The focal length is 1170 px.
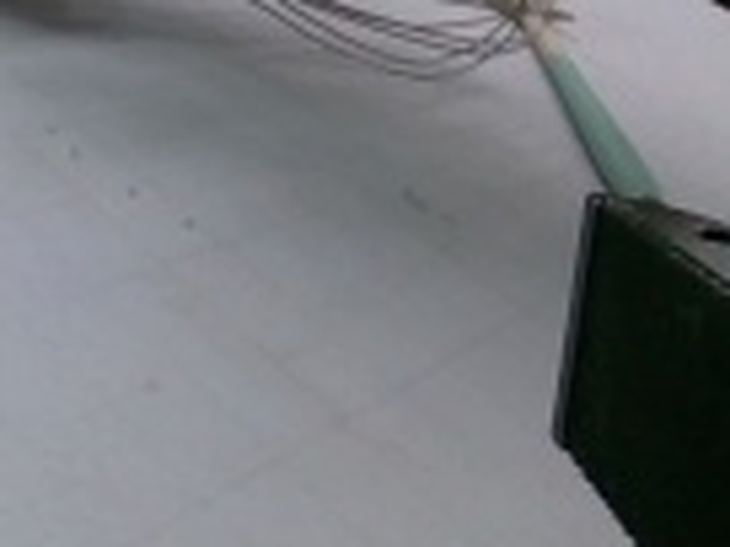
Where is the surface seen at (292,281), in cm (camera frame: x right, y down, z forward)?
(-1.6, 0.2, 25.0)

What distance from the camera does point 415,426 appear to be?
228mm

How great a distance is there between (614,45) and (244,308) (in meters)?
0.31

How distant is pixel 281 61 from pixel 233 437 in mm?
168

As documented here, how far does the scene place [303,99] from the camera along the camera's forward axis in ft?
1.07

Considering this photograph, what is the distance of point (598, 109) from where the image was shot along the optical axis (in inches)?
15.75

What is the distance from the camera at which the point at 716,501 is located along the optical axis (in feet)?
0.31

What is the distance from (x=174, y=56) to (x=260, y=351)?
121 mm

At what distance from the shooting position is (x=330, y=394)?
0.22m

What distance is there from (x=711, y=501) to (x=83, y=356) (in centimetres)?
12.7

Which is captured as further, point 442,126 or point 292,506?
point 442,126

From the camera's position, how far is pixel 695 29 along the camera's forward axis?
57.7 cm

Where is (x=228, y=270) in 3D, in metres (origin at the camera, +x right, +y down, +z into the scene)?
(-0.028, 0.000, 0.241)

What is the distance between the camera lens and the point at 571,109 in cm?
40.0

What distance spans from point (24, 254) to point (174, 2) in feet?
0.50

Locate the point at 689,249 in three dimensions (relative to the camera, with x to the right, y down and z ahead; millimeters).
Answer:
(24, -2, 99)

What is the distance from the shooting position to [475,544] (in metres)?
0.21

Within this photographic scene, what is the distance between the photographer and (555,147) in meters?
0.38
